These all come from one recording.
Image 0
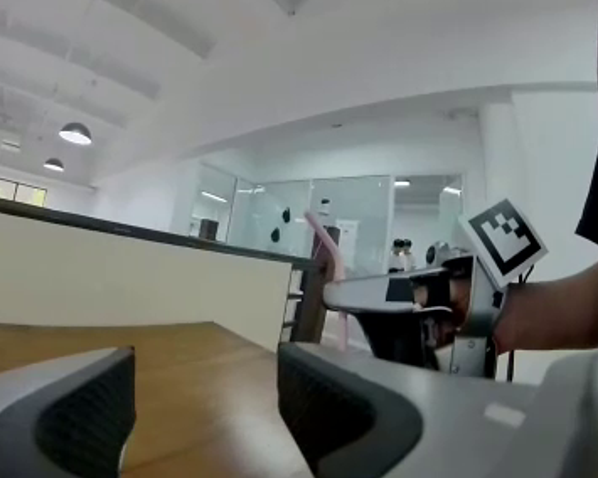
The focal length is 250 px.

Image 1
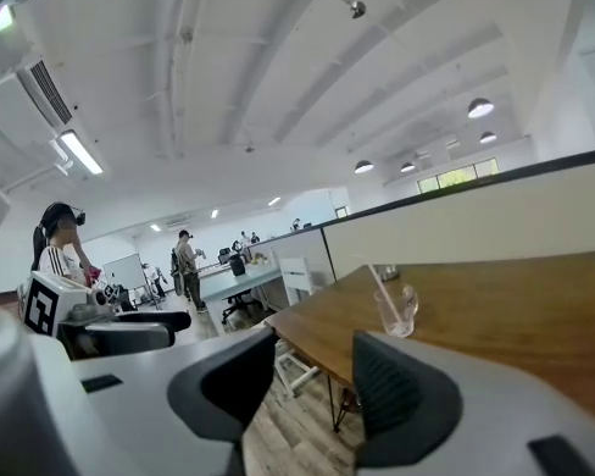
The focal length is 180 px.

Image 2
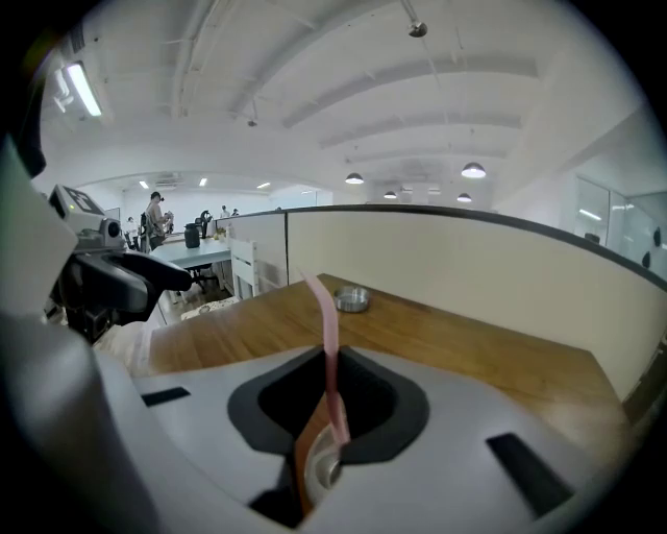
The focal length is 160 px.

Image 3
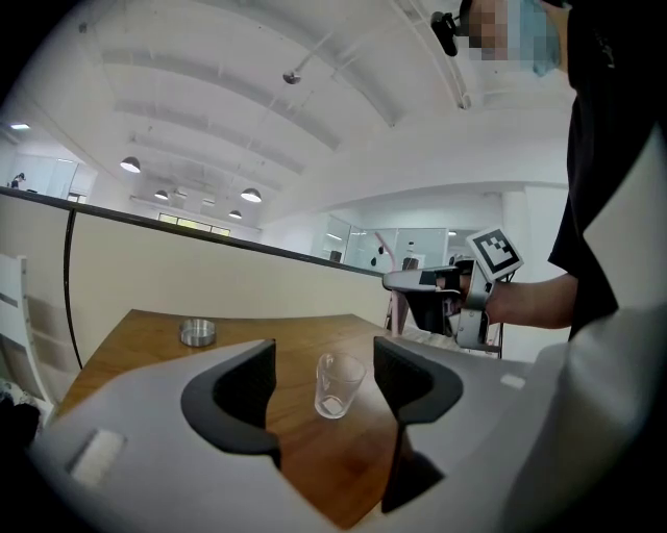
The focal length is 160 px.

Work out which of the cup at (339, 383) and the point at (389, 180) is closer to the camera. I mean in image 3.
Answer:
The cup at (339, 383) is closer to the camera.
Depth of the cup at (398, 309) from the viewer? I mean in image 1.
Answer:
Its depth is about 0.34 meters.
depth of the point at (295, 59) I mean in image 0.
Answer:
Somewhere near 2.22 meters.
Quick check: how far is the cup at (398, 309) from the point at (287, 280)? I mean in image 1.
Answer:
Around 1.10 meters, point to point.
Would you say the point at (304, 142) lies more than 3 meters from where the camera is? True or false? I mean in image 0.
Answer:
true
